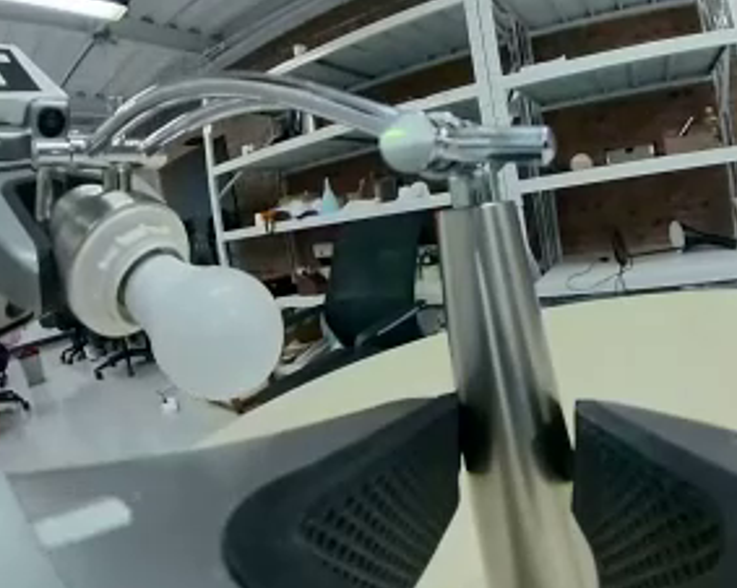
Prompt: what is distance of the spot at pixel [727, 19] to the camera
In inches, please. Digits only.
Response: 29.0

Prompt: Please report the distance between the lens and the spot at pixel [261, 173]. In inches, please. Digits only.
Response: 113.6

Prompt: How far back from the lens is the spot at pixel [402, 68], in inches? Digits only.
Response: 82.4

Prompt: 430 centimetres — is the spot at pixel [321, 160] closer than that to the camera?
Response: yes

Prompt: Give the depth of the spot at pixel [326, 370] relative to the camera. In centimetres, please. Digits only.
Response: 154.3

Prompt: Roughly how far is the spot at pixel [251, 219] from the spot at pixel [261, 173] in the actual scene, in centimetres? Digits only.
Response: 34.2

